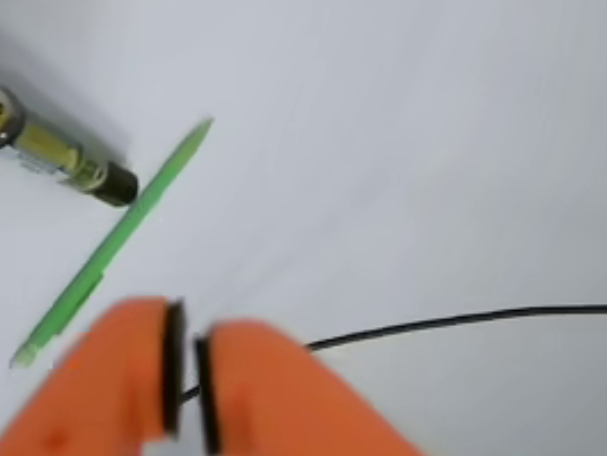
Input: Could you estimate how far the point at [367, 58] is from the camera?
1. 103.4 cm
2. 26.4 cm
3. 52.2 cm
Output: 3
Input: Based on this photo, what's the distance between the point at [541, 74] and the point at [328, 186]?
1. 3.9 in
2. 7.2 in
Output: 2
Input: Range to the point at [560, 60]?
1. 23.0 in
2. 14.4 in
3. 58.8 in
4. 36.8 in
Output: 1
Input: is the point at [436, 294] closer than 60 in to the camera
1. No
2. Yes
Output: 2
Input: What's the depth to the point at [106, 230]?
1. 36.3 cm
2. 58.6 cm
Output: 1
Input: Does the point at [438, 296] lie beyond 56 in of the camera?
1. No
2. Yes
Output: 1
